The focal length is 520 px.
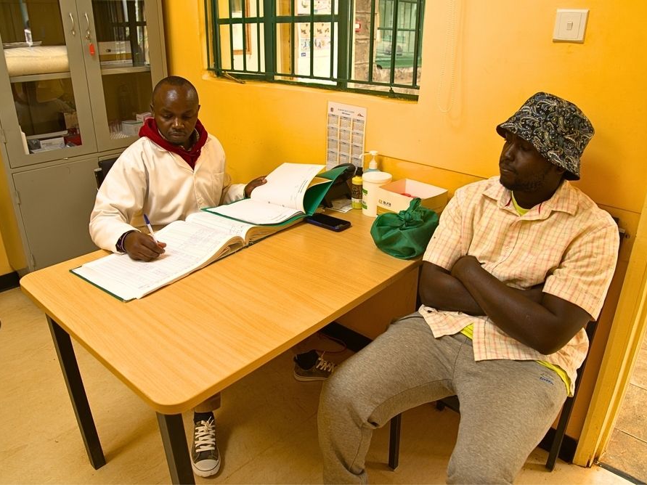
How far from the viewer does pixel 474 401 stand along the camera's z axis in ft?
4.42

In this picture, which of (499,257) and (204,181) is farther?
(204,181)

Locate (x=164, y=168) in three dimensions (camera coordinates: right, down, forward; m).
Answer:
(-0.59, -0.28, 1.93)

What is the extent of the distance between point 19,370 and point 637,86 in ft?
8.36

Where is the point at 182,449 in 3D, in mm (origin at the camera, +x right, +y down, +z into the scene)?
(-311, 458, 1152)

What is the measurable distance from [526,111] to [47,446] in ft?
6.38

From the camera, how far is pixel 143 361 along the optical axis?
1122 mm

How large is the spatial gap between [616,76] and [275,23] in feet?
4.73

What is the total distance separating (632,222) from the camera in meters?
1.51

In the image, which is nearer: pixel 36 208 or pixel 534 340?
pixel 534 340

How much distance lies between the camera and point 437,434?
1970 mm

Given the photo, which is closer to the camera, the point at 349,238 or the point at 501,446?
the point at 501,446

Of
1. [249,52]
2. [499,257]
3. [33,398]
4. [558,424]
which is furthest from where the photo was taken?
[249,52]

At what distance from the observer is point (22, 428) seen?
6.44ft

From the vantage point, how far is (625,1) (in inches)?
54.5

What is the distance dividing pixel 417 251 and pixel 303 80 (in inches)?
42.6

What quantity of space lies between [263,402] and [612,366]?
1.28m

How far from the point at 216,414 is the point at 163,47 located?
1937mm

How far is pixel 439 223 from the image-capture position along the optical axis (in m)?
1.61

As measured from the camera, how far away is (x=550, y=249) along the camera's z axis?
1.42m

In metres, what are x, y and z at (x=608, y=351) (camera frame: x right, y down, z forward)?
(0.91, 0.35, 1.65)

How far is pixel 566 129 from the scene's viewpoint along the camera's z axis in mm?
1348

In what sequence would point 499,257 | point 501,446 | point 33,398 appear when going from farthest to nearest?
point 33,398 → point 499,257 → point 501,446
